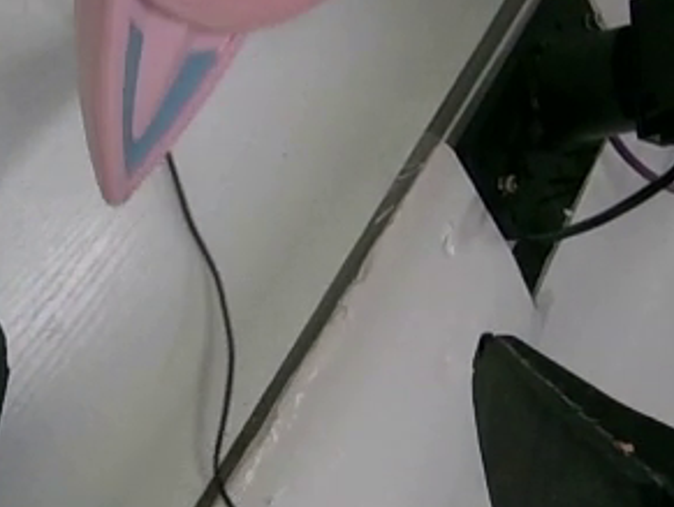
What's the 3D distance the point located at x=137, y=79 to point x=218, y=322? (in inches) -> 7.6 inches
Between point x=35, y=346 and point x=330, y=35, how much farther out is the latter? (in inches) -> 5.1 inches
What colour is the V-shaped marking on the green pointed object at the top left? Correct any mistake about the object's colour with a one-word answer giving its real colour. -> Pink
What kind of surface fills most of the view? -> Most of the view is a white or pale grey surface crossed by a dark diagonal strip.
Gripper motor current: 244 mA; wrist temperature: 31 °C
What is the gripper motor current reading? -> The gripper motor current is 244 mA.
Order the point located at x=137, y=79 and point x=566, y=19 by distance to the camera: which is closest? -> the point located at x=137, y=79
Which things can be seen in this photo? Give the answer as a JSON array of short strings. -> ["pink pointed object with a blue-grey marking", "thin dark cable", "white surface", "dark strip", "black mounting plate", "thicker black cable", "purple cable", "black gripper finger"]
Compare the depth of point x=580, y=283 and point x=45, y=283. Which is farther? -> point x=580, y=283
